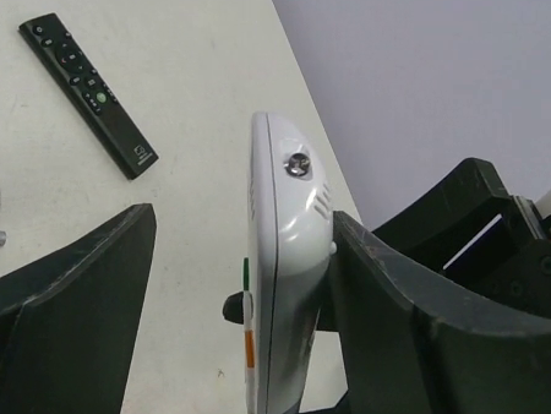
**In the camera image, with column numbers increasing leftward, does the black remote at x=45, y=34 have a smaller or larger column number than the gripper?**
larger

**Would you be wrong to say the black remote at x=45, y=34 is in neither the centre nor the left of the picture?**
yes

